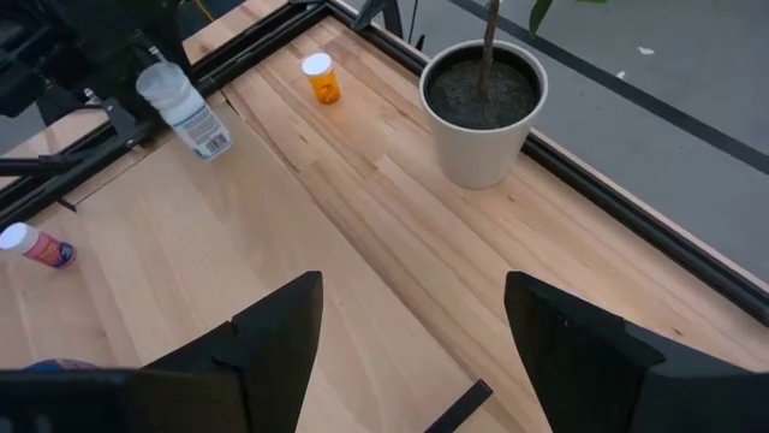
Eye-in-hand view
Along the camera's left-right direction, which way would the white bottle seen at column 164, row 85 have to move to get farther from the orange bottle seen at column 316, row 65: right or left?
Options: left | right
left
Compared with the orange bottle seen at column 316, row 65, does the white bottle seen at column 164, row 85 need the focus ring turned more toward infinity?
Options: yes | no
no
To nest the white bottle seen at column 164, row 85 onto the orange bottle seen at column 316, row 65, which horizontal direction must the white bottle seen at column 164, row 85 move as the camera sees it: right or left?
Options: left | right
right
